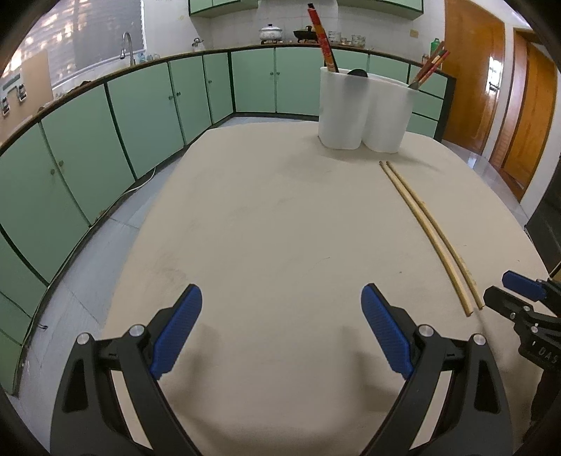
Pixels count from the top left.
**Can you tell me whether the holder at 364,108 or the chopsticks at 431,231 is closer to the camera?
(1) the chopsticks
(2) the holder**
1

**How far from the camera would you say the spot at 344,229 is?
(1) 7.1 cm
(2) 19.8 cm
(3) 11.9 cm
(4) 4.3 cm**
2

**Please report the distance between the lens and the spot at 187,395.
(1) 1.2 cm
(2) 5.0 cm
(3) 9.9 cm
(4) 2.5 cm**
3

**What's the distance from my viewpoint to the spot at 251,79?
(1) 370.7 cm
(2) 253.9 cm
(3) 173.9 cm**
3

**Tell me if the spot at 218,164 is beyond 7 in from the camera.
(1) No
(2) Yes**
2

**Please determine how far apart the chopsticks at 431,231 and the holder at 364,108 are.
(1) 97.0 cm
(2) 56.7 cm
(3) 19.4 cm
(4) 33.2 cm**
3

